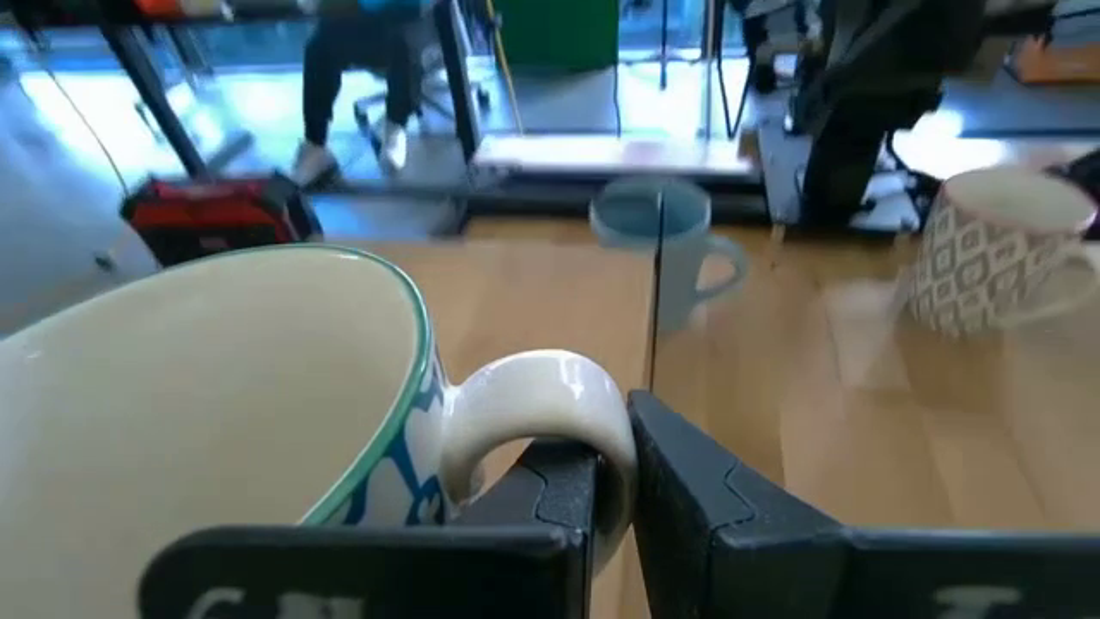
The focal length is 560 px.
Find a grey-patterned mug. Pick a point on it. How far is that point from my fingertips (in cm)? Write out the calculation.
Where the fingertips would meet: pixel (606, 413), depth ≈ 11.0 cm
Grey-patterned mug: pixel (1009, 220), depth ≈ 35.1 cm
Forward = object depth - fingertip depth = 35.1 - 11.0 = 24.1 cm
Right of the fingertips ≈ 28.0 cm
Down from the fingertips ≈ -8.0 cm
Total distance = √(forward² + right² + down²) = √(24.1² + 28.0² + (-8.0)²) = 37.8 cm
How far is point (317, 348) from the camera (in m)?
0.123
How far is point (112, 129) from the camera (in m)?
3.180
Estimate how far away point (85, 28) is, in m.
1.868
